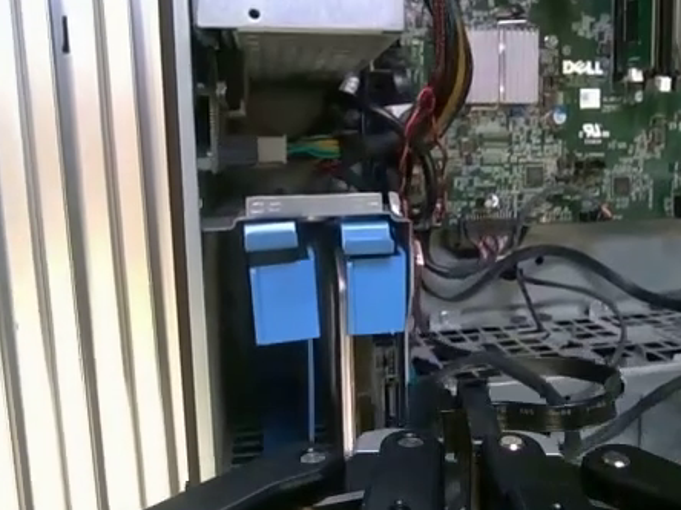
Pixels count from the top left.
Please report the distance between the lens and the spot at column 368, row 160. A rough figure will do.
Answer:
28 cm
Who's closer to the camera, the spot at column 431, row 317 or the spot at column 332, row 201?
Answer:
The spot at column 332, row 201
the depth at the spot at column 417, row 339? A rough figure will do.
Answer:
34 cm
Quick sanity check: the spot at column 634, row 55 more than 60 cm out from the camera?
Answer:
Nope
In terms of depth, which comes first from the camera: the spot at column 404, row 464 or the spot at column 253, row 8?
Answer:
The spot at column 404, row 464
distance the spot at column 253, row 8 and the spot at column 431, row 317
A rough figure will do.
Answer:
23 cm
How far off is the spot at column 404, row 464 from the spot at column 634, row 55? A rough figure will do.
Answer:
31 cm
